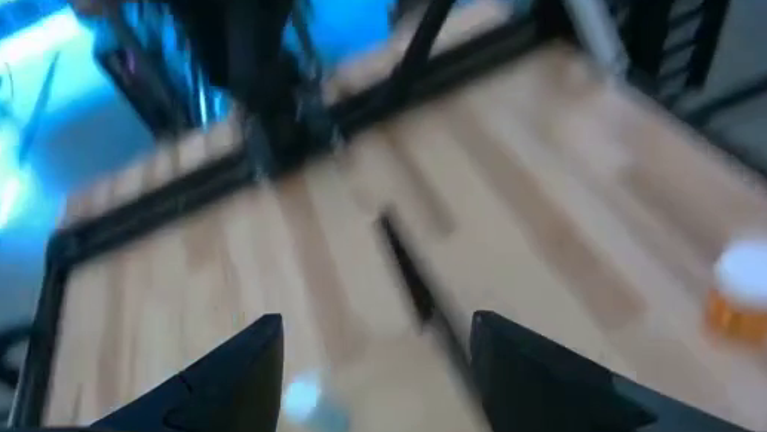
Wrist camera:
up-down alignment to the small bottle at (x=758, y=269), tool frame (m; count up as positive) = -0.06
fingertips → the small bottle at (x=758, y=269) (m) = 0.32
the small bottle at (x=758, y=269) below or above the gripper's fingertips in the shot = above
